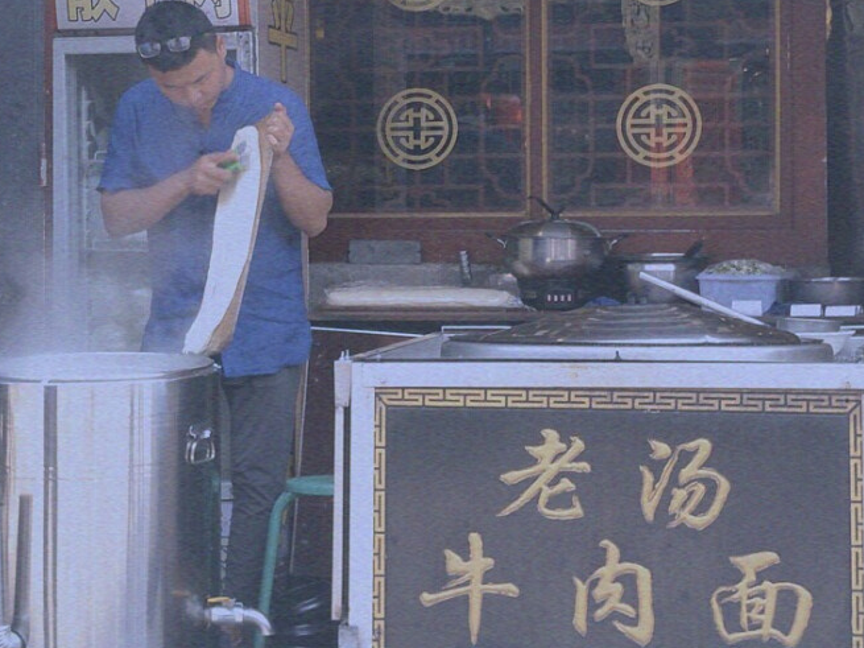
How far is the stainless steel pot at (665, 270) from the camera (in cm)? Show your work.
Edge pixels: (618, 282), (699, 268)
Physical size ≈ 31.6 cm
Size in pixels = sqrt((699 - 618)^2 + (282 - 268)^2) = 82 px
Focal length ≈ 1620 px
Depth = focal length * physical size / size in pixels = 1620 * 31.6 / 82 = 624.3 cm
